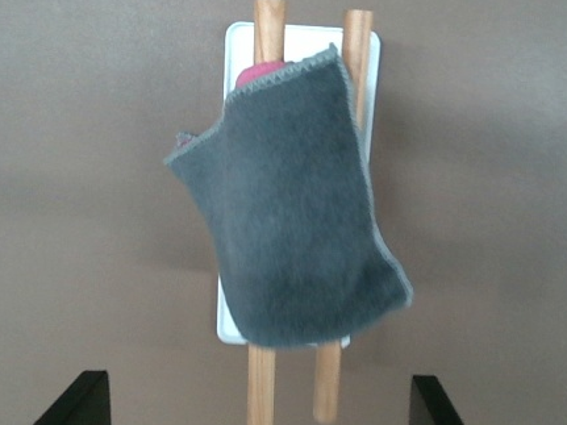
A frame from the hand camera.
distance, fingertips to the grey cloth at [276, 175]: 0.113m
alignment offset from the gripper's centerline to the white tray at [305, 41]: 0.018m to the right, 0.161m up
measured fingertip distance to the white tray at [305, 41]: 0.256m
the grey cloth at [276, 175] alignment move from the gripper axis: 0.002m to the right, 0.072m up
